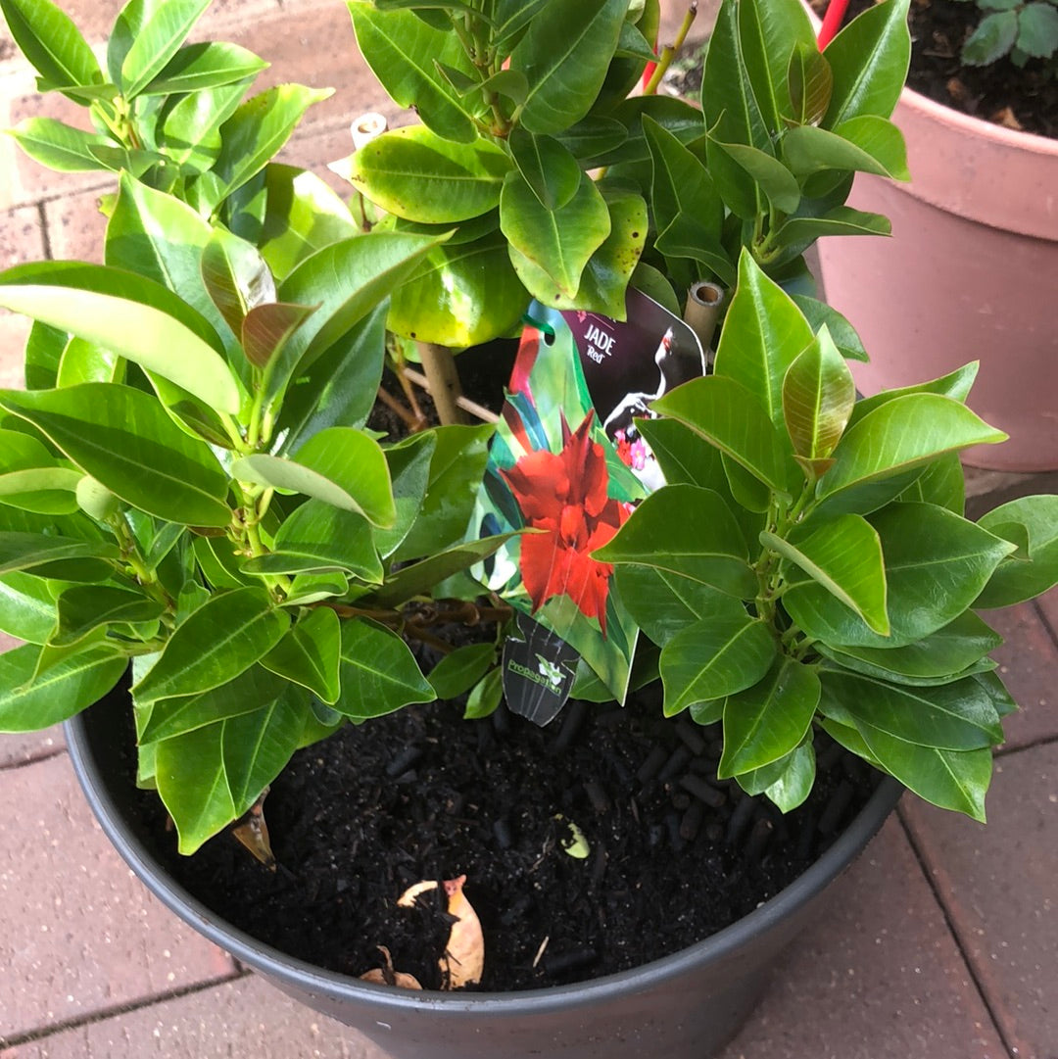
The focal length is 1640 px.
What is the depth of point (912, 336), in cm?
87.5
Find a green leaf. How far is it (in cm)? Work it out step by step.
Position in the image: (912, 577)
Edges: (806, 630), (992, 535)
Apparent span = √((992 - 806)² + (630 - 535)²) = 209 px
Actual span ≈ 6.1 cm
Depth = focal length × actual span / apparent span = 1640 × 6.1 / 209 = 47.9 cm
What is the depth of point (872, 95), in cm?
52.0
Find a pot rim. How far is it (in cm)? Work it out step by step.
Position in the image: (432, 998)
Edges: (133, 872), (826, 885)
Apparent span = √((826 - 133)² + (885 - 872)²) = 693 px
Actual span ≈ 23.7 cm
Depth = focal length × actual span / apparent span = 1640 × 23.7 / 693 = 56.1 cm
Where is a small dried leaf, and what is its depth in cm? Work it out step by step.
Position in the image: (461, 940)
Edges: (460, 875), (462, 985)
Apparent span = √((462 - 460)² + (985 - 875)²) = 110 px
Actual span ≈ 4.2 cm
Depth = focal length × actual span / apparent span = 1640 × 4.2 / 110 = 62.6 cm
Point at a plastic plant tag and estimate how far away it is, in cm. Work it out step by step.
Position in the image: (573, 491)
Edges: (538, 722), (630, 290)
Apparent span = √((630 - 538)² + (722 - 290)²) = 442 px
Actual span ≈ 15.4 cm
Depth = focal length × actual span / apparent span = 1640 × 15.4 / 442 = 57.1 cm
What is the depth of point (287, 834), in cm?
65.6
